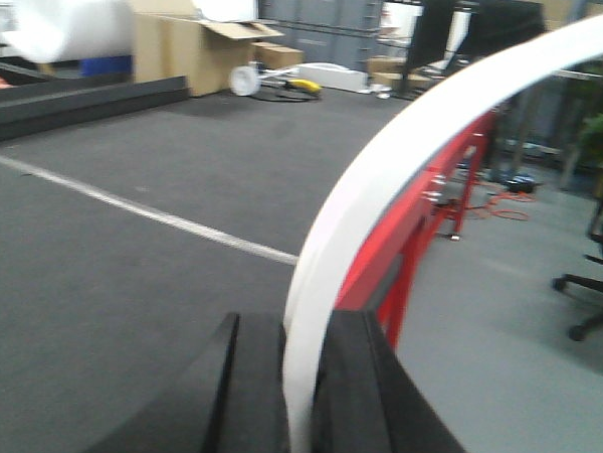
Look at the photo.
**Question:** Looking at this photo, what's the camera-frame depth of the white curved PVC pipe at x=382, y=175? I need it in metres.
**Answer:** 0.10 m

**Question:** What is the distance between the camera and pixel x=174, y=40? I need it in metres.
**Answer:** 1.68 m

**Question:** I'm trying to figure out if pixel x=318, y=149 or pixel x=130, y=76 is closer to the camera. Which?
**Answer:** pixel x=318, y=149

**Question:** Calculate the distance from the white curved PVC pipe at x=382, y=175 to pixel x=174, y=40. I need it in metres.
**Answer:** 1.76 m

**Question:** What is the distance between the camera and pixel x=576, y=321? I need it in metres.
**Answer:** 2.13 m

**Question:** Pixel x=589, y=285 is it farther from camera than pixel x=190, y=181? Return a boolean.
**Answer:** true

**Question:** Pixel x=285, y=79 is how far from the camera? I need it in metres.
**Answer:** 2.09 m

